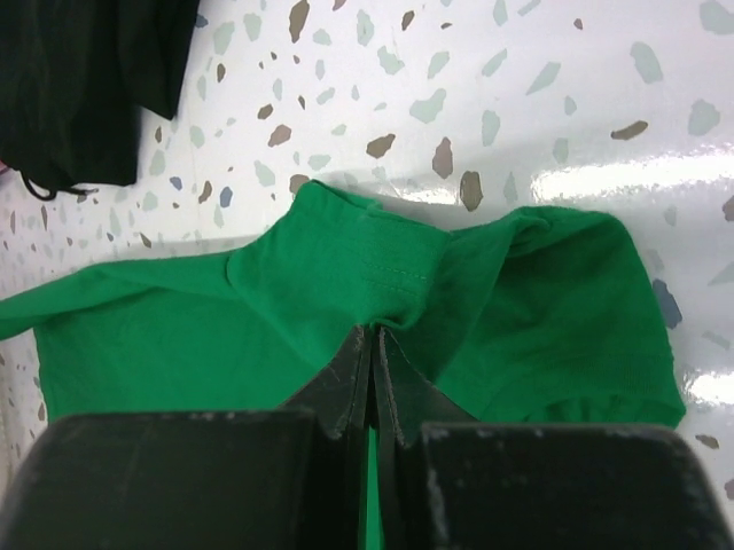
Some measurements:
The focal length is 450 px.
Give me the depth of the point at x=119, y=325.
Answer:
40.8cm
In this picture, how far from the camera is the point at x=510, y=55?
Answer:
21.7cm
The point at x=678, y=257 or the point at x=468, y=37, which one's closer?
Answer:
the point at x=678, y=257
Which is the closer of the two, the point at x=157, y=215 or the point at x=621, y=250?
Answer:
the point at x=621, y=250
